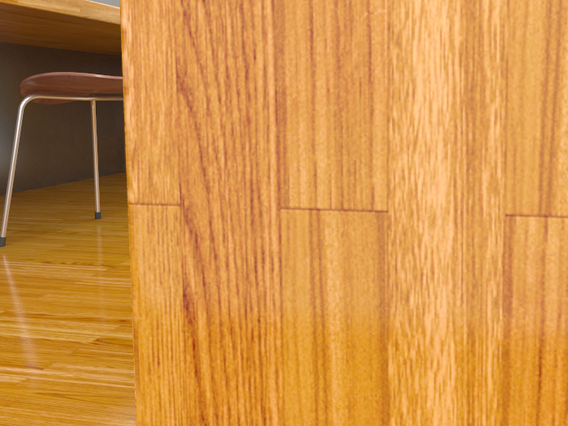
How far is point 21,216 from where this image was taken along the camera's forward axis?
7.30 feet

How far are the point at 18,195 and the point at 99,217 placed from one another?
723 millimetres

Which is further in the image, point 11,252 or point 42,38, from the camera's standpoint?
point 42,38

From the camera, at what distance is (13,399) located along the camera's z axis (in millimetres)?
859

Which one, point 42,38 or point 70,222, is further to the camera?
point 42,38

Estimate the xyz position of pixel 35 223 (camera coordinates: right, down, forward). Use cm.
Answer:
(-69, 3, 208)

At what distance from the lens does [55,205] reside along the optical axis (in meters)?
2.44

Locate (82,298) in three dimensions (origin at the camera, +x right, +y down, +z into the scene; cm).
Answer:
(-35, 15, 128)

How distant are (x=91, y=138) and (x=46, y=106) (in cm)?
33

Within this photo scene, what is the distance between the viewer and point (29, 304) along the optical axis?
4.11 feet

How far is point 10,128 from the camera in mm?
2772

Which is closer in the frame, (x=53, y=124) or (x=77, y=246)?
(x=77, y=246)

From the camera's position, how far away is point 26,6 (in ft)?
5.61

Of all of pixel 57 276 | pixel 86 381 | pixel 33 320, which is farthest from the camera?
pixel 57 276

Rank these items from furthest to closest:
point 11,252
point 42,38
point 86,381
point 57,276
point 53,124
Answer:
point 53,124, point 42,38, point 11,252, point 57,276, point 86,381

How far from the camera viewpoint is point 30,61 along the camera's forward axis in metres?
2.86

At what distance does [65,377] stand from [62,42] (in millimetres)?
2070

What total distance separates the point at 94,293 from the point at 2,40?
64.7 inches

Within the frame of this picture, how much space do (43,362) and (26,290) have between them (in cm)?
40

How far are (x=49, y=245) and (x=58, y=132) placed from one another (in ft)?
4.60

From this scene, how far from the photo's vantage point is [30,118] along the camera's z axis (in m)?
2.88

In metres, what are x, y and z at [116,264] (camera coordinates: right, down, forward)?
(-0.35, 0.11, 1.54)

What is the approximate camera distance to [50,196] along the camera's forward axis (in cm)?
268
